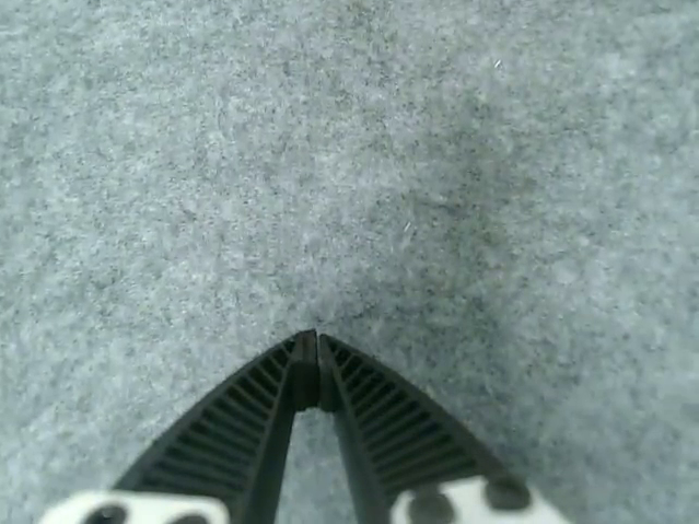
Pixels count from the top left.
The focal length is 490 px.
pixel <333, 258> distance to camera:
0.163 m
depth to pixel <39, 504>:
0.144 m
camera range to pixel <667, 128>:
0.171 m
pixel <179, 299> z distance from camera:
0.161 m
